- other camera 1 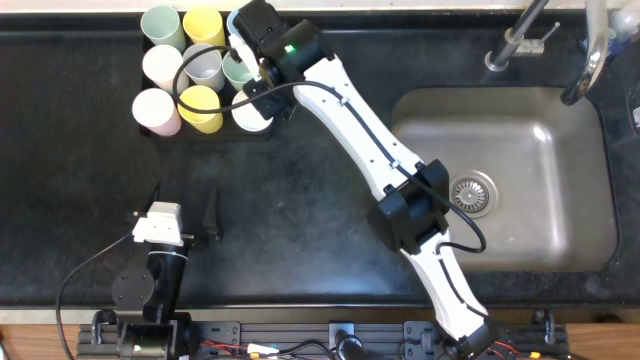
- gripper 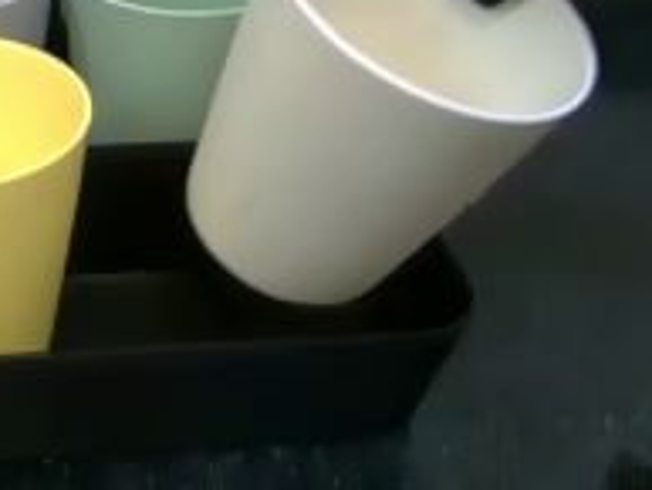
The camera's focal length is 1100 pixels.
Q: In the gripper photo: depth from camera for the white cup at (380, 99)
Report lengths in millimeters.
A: 234
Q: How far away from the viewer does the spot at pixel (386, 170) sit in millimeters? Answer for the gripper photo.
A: 247
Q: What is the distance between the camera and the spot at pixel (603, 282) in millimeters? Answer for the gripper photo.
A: 389
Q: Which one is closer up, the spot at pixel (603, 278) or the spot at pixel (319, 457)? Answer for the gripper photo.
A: spot at pixel (319, 457)
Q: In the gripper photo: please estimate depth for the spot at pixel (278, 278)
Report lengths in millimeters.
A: 283
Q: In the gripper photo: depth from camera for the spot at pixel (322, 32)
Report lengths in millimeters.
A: 229
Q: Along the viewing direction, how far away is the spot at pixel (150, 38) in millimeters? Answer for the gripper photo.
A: 314
